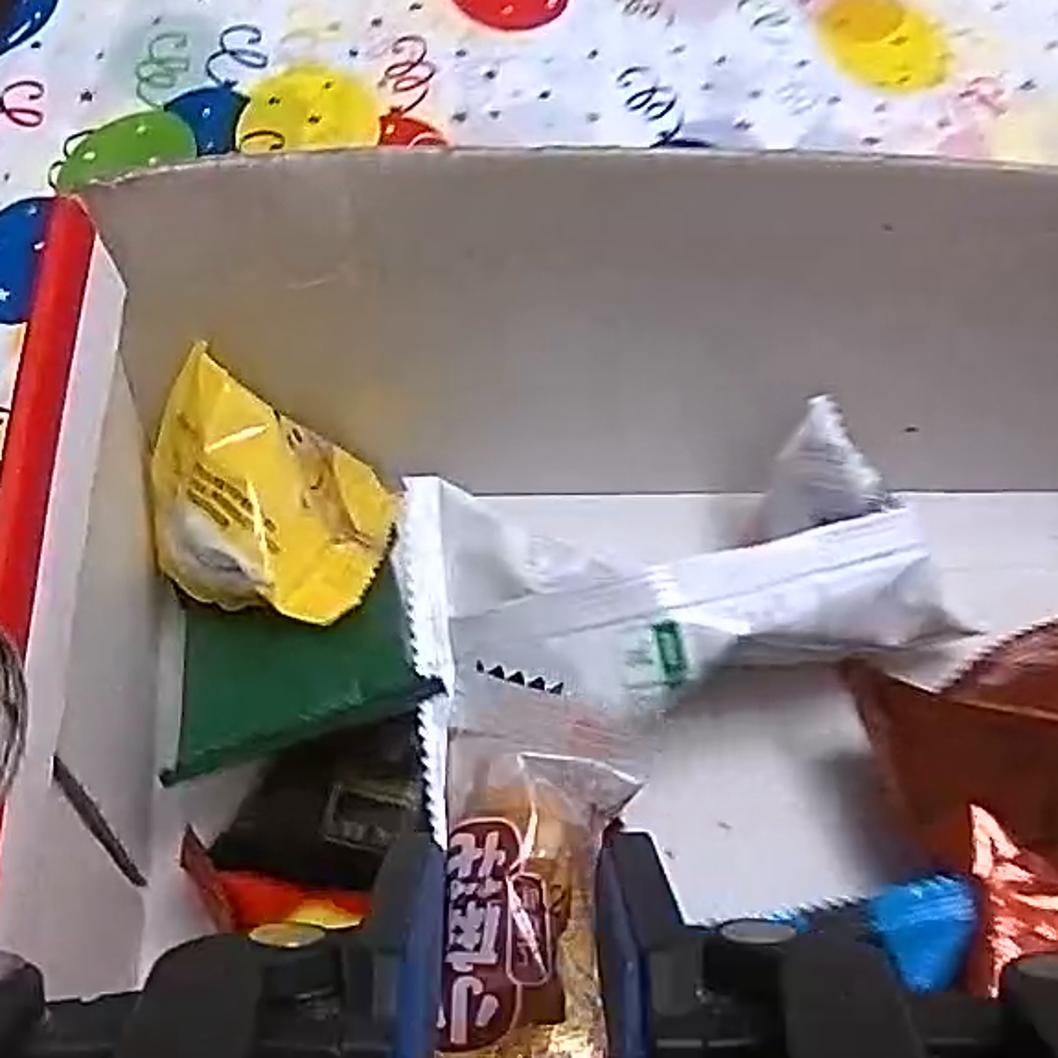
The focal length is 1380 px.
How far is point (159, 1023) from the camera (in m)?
0.085
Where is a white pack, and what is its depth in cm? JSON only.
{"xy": [718, 604], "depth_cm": 25.5}
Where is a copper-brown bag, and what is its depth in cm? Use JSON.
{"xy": [1049, 770], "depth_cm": 25.9}
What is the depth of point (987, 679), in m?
0.269
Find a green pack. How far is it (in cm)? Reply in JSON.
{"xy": [295, 678], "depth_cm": 25.9}
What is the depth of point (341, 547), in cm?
28.1
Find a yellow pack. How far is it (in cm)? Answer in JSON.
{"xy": [258, 512], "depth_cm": 27.0}
